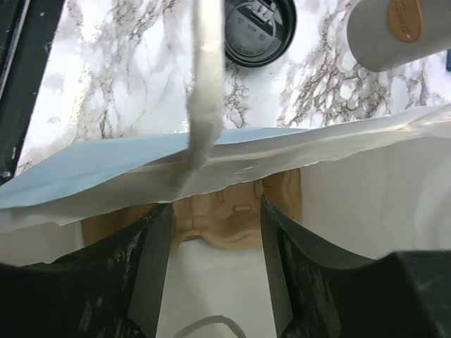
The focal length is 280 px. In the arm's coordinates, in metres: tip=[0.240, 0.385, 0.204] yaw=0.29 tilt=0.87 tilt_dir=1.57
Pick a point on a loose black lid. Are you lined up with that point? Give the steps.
Loose black lid: at (259, 27)
Spot straight below the gripper: (171, 179)
Gap right in the picture: about 0.099 m
Gap up in the picture: about 0.174 m
Picture right, in the arm's axes = (cos(yaw), sin(yaw)) = (cos(0.29), sin(0.29)) = (0.958, 0.286)
Picture up, in the arm's axes = (-sin(yaw), cos(yaw)) = (-0.286, 0.958)
Move = gap right * picture right + gap up * picture up = 0.099 * (0.958, 0.286) + 0.174 * (-0.286, 0.958) = (0.045, 0.195) m
New position = tip + move = (0.240, 0.385) + (0.045, 0.195) = (0.285, 0.580) m
Distance to move = sqrt(0.045^2 + 0.195^2) = 0.200 m
Lined up (within 0.02 m)? 0.200 >= 0.02, so no
